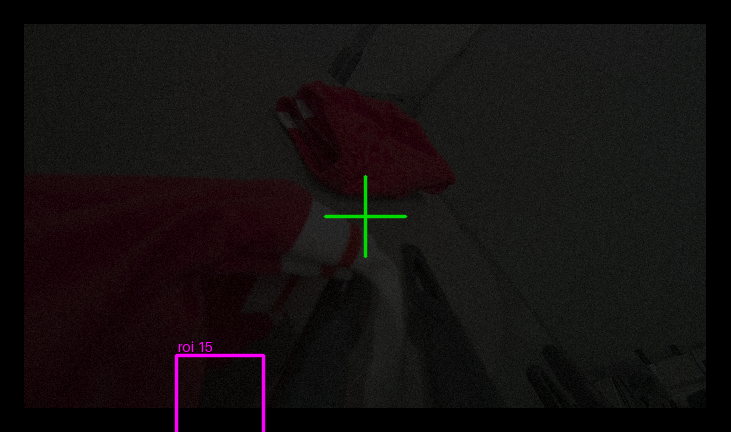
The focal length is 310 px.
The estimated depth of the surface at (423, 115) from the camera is 110.1 cm.
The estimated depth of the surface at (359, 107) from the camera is 36.0 cm.
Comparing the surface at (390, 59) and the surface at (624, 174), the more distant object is the surface at (390, 59).
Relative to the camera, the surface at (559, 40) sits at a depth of 80.0 cm.
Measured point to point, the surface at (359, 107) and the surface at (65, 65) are 24.7 cm apart.
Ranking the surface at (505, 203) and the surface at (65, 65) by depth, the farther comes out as the surface at (505, 203).
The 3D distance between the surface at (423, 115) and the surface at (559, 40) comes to 46.3 cm.
